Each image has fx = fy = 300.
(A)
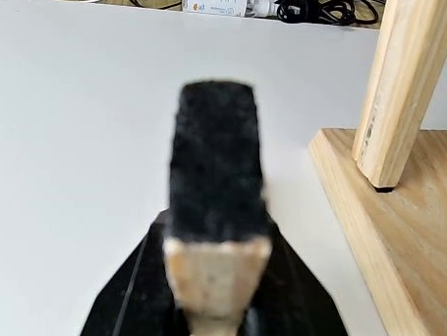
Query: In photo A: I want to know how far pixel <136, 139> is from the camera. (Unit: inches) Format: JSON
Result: {"answer_in": 10.3}
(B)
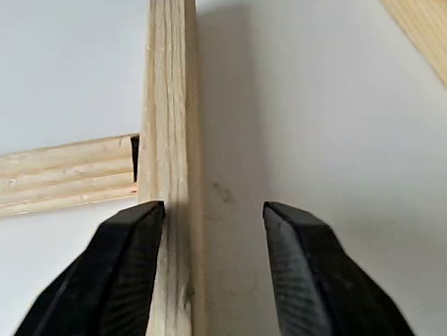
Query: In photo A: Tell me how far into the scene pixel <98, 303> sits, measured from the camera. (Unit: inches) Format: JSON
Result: {"answer_in": 2.3}
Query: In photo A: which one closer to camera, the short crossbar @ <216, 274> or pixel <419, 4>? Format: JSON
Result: {"answer": "short crossbar @ <216, 274>"}
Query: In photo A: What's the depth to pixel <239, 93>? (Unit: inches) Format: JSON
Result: {"answer_in": 2.5}
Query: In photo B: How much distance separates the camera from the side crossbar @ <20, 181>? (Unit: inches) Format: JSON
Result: {"answer_in": 5.6}
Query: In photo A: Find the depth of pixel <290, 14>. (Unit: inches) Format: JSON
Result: {"answer_in": 18.3}
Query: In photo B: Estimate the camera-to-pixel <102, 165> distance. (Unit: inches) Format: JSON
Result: {"answer_in": 5.7}
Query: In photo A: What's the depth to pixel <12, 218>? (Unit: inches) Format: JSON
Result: {"answer_in": 7.7}
